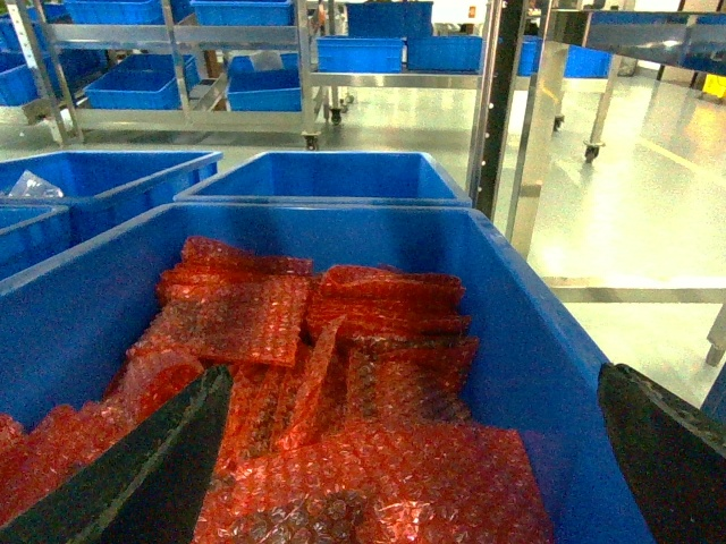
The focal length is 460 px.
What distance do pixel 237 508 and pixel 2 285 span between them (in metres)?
0.20

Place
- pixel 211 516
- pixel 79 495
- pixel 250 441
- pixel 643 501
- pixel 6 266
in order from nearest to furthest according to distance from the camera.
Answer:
1. pixel 79 495
2. pixel 643 501
3. pixel 211 516
4. pixel 250 441
5. pixel 6 266

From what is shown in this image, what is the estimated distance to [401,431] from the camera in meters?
0.26

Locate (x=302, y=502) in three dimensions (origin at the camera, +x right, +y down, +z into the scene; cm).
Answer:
(-3.4, 10.8, 22.1)

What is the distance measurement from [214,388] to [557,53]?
0.74 meters

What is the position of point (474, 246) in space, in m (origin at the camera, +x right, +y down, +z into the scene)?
(0.099, -0.034, 0.440)

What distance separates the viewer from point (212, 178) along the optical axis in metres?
0.65

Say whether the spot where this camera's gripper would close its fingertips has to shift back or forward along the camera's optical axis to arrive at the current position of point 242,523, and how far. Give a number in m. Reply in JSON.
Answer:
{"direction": "forward", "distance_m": 0.114}

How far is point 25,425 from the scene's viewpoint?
10.75 inches

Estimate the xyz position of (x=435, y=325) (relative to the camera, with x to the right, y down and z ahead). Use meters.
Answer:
(0.057, 0.040, 0.411)

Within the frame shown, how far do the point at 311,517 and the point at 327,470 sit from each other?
0.03 metres

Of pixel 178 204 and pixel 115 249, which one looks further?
pixel 178 204

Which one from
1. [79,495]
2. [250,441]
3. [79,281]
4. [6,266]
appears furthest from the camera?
[6,266]

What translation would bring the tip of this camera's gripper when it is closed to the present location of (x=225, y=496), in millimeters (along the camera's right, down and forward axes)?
(-83, 86, 127)

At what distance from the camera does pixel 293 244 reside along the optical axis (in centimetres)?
51.1

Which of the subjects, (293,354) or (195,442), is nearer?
(195,442)

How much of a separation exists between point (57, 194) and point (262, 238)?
0.51m

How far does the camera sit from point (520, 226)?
79.1 cm

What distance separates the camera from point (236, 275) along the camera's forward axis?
453mm

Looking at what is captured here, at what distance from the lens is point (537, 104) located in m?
0.70

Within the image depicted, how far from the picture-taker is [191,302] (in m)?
0.42

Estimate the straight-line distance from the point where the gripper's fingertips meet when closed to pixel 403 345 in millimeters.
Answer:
300

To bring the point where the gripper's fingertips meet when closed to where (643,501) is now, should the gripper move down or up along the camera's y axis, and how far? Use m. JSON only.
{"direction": "down", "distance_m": 0.019}

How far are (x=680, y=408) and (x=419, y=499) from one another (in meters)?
0.17

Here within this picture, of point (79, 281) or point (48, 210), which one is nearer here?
point (79, 281)

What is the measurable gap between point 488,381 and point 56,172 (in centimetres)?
95.4

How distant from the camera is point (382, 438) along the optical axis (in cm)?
25.6
